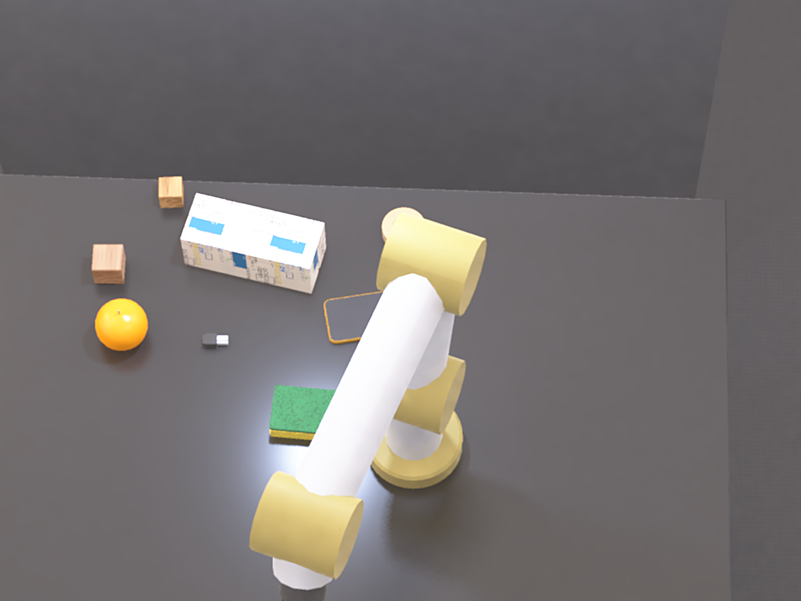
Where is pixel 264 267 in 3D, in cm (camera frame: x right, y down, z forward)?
(-19.2, -4.7, 382.2)

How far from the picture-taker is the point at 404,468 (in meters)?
3.69

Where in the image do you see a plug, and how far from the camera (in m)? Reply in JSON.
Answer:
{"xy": [213, 340], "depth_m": 3.809}

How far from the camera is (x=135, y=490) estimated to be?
3717 millimetres

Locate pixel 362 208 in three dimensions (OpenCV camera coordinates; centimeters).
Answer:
(-5.5, -13.3, 392.1)

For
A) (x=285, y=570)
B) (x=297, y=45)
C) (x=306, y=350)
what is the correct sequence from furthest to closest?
(x=297, y=45), (x=306, y=350), (x=285, y=570)

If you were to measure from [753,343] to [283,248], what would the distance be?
4.367 ft

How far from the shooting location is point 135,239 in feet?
12.79

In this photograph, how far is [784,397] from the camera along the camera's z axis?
4.81 meters

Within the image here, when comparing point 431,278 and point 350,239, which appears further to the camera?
point 350,239

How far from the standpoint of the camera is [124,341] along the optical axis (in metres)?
3.77

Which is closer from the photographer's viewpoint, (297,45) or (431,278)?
(431,278)

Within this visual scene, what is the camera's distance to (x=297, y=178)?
4628mm

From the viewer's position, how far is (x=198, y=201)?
3.84m

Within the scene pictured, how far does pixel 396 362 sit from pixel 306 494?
0.20 metres

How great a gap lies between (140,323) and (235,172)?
0.88m

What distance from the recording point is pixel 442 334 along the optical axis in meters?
3.46

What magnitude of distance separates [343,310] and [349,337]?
0.04 m
